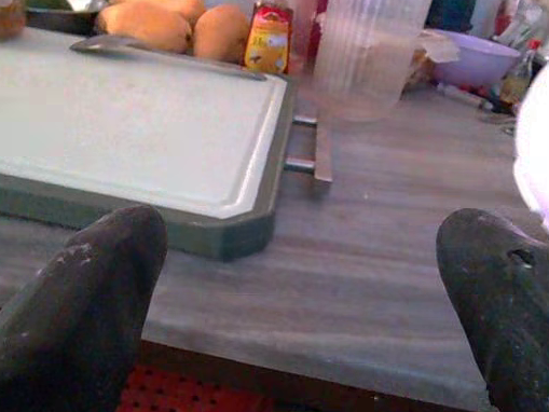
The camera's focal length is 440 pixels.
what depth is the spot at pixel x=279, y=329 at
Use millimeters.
177 mm
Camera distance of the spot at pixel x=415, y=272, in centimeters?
22.1 cm
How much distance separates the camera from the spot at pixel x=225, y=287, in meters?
0.191 m
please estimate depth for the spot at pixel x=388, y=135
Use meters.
0.382 m
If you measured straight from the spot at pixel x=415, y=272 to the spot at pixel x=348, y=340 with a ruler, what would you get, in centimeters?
6.2 cm
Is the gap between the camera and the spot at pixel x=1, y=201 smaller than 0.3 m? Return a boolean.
true
